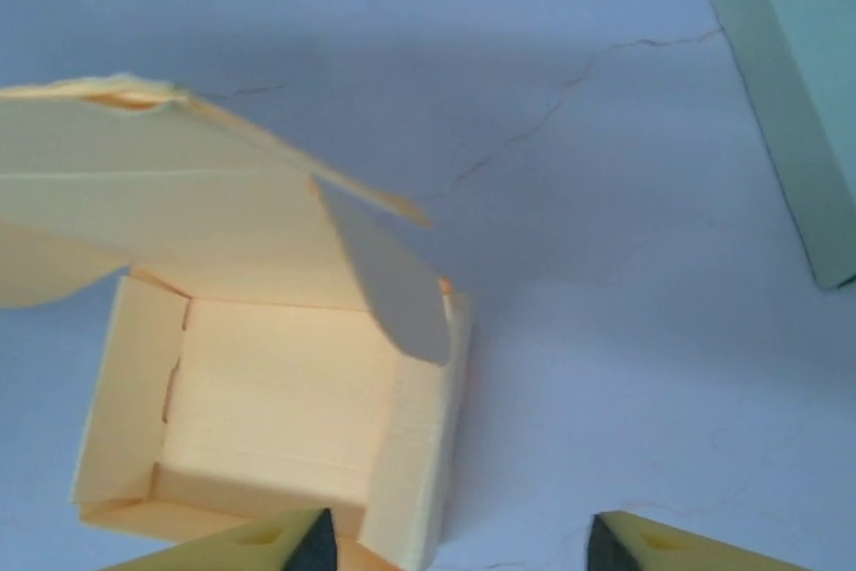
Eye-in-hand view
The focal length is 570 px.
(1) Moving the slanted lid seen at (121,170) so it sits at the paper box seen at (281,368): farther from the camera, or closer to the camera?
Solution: farther
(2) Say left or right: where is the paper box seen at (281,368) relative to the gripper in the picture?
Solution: left
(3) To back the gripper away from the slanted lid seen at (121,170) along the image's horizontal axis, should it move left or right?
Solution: right
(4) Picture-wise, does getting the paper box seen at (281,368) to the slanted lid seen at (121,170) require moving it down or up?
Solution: up
